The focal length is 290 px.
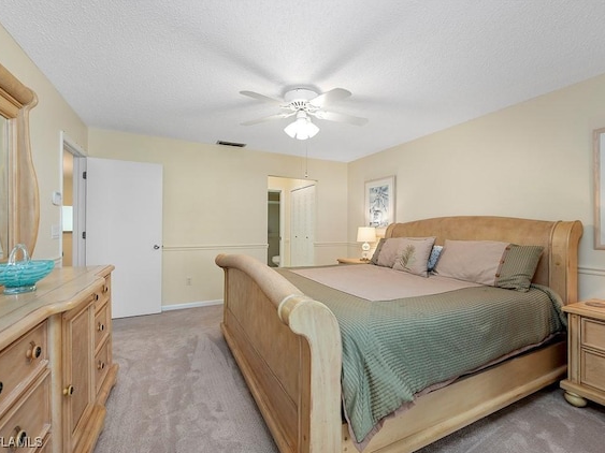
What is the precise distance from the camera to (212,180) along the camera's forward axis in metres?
4.31

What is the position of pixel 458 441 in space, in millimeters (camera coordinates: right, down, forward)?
(852, 1174, 1540)

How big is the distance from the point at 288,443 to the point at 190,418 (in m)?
0.76

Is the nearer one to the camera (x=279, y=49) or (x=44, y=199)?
(x=279, y=49)

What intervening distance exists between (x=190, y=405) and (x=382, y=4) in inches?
104

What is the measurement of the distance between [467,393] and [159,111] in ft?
11.6

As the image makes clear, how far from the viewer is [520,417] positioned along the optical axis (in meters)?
1.73

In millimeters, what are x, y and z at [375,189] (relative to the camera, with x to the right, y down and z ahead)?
(1171, -590, 4537)

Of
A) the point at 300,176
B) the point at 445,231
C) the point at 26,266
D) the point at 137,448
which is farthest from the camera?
the point at 300,176

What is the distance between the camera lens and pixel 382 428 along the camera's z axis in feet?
4.29

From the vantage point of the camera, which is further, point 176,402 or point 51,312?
point 176,402

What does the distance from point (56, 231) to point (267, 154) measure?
9.41 feet

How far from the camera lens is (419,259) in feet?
9.17

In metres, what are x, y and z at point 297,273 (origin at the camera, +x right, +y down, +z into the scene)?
(-0.05, 0.45, 2.76)

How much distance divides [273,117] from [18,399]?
90.7 inches

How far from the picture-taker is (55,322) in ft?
3.77

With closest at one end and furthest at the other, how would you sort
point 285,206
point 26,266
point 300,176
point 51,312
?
1. point 51,312
2. point 26,266
3. point 300,176
4. point 285,206

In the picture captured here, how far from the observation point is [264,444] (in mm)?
1547

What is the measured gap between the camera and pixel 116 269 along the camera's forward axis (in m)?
3.64

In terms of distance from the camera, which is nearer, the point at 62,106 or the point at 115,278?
the point at 62,106

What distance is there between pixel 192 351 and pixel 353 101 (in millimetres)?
2769

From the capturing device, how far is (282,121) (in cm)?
332

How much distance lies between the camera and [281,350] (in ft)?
5.03
